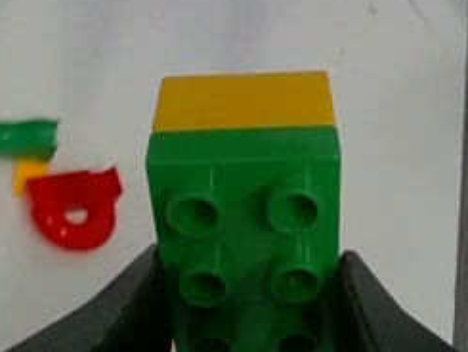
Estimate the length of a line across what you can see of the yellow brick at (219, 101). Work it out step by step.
Real size ≈ 3.1 cm
Edges: (158, 104), (332, 98)
Apparent size = sqrt((332 - 158)^2 + (104 - 98)^2) = 174 px
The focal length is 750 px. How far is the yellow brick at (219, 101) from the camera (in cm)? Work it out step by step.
Depth = focal length * real size / apparent size = 750 * 3.1 / 174 = 13.4 cm
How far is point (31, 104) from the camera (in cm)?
41.0
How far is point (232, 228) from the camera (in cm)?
12.4
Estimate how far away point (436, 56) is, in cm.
59.1
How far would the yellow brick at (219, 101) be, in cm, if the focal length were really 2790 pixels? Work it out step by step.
Depth = focal length * real size / apparent size = 2790 * 3.1 / 174 = 49.7 cm
